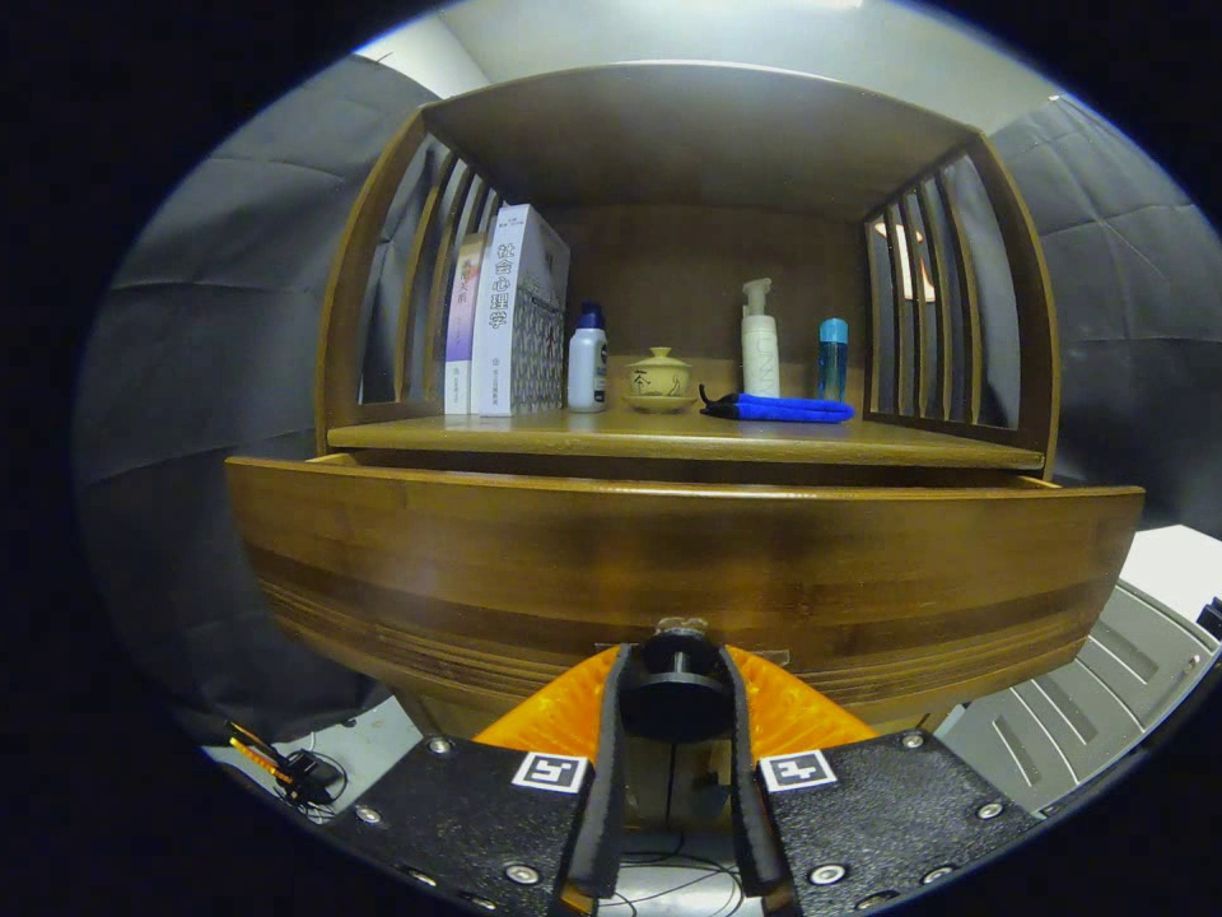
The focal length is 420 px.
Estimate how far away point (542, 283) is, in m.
0.370
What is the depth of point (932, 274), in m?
0.341
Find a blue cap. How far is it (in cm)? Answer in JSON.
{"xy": [592, 316], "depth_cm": 38.1}
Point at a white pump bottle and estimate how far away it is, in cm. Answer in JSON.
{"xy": [759, 340], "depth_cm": 43.2}
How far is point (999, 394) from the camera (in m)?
0.270
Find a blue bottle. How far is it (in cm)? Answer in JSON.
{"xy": [833, 357], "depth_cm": 44.9}
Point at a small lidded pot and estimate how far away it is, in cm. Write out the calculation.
Location: (660, 380)
Edges: (628, 380), (690, 380)
Span in the image = 690 − 628 = 62 px
True span ≈ 6.2 cm
Distance from the camera = focal length × true span ÷ span in the image = 420 × 6.2 ÷ 62 = 42.0 cm
